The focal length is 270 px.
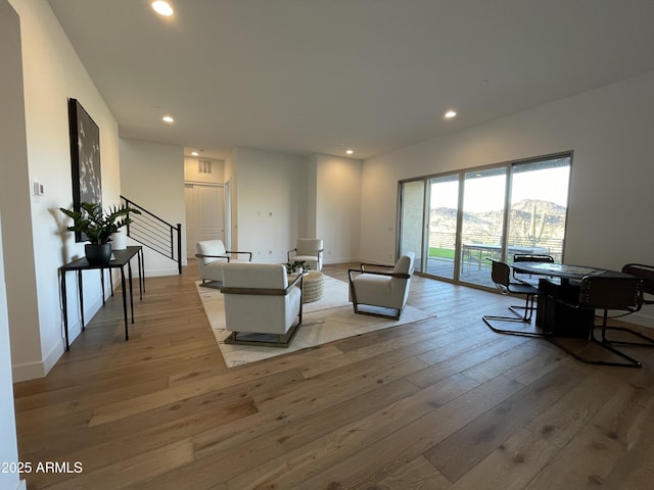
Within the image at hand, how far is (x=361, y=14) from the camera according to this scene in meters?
2.44

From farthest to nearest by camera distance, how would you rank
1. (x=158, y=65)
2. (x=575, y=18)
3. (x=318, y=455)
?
(x=158, y=65)
(x=575, y=18)
(x=318, y=455)

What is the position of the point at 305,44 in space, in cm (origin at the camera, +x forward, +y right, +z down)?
(287, -23, -209)

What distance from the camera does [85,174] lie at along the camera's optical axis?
3188 millimetres

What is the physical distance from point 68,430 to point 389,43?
158 inches

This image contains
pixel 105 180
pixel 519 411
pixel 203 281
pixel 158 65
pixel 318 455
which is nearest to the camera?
pixel 318 455

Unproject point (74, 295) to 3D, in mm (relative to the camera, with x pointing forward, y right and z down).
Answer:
(2861, -2633, 527)

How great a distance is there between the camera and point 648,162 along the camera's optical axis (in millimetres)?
3318

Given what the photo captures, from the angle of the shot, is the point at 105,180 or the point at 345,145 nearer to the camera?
the point at 105,180

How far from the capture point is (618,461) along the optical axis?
1.46 m

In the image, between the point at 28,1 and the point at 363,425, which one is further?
the point at 28,1

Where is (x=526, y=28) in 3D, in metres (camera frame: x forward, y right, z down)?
(2.55, 1.86, -2.02)

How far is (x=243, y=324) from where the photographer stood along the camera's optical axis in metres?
2.68

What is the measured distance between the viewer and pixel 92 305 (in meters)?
3.44

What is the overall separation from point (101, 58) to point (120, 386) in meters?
3.55

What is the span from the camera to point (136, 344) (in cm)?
272

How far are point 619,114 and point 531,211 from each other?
5.15 feet

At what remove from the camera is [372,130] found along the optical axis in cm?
554

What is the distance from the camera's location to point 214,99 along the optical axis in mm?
4168

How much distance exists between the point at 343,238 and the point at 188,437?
22.3 feet

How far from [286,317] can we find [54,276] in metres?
2.08

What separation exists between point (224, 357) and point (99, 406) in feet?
2.87

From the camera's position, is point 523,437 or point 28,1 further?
point 28,1
